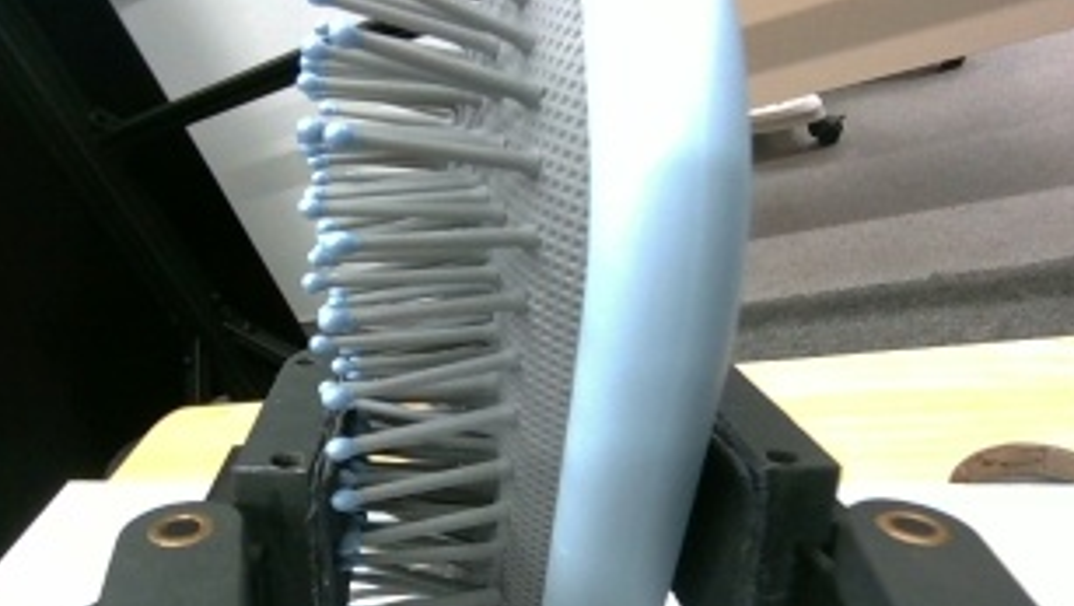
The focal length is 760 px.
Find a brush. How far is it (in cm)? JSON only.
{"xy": [523, 138], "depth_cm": 7.5}
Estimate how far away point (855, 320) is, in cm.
121.3
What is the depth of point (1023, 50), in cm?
158.9
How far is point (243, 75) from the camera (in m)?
1.112
